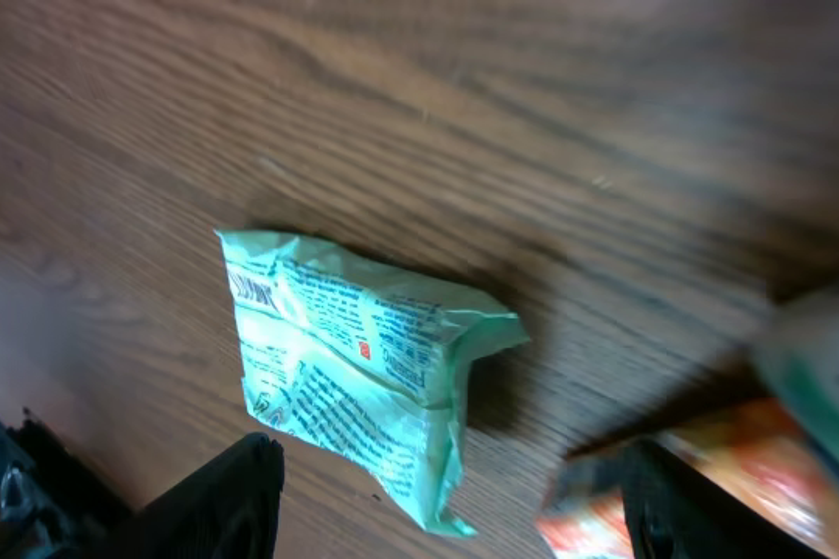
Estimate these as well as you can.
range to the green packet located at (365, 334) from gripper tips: 6 centimetres
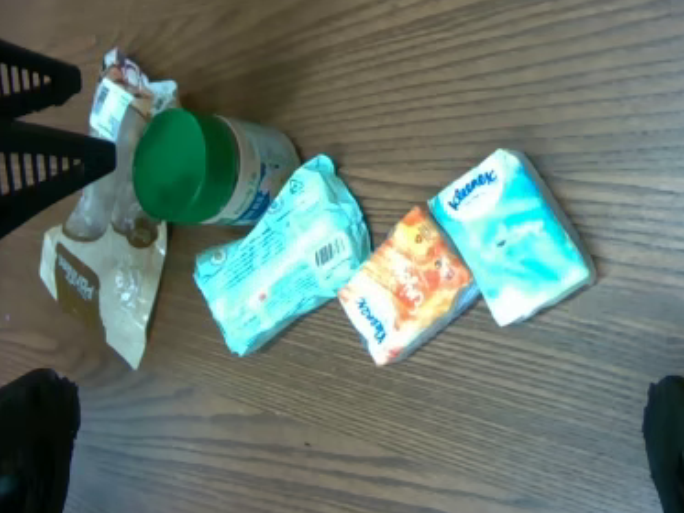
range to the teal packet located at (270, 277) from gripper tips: 28 centimetres
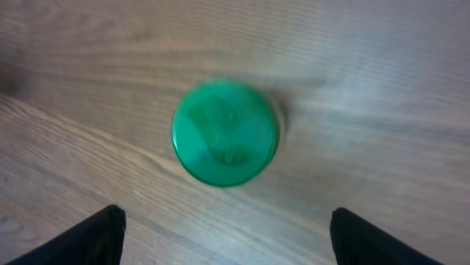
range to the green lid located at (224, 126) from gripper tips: 6 centimetres
